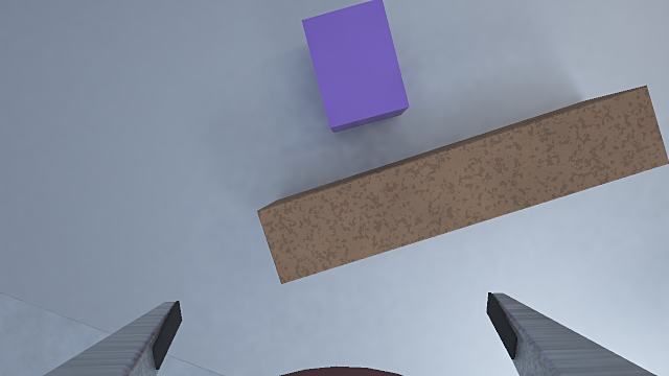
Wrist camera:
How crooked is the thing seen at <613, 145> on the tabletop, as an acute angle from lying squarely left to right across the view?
18 deg
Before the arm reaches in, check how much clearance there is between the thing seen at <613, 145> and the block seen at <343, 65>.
3.2 centimeters
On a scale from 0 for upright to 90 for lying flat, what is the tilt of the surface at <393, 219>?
90 deg
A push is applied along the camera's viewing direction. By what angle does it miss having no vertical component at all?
86 deg
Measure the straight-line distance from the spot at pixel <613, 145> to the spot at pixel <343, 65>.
16.6 centimeters
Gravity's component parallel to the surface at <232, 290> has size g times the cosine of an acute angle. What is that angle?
90 deg
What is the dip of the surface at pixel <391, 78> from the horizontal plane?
0 deg
